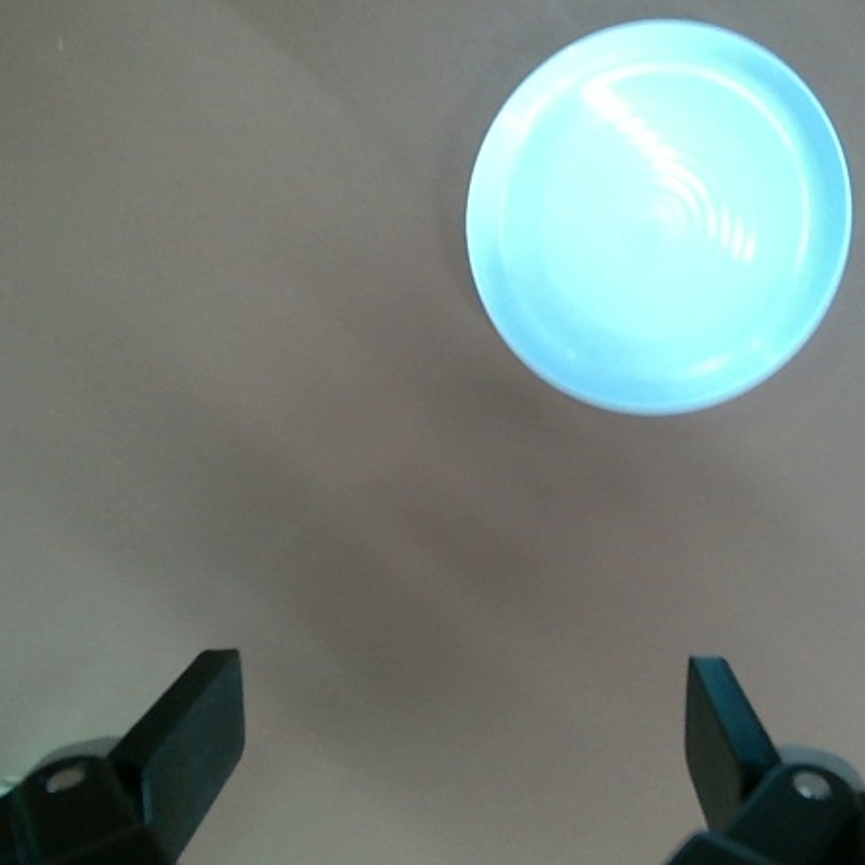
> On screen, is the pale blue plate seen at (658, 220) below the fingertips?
no
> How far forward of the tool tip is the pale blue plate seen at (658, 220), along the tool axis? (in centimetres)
22.7 cm
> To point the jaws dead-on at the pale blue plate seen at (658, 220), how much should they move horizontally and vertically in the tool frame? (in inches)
right 3.2 in / up 4.8 in
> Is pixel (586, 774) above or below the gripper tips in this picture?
below
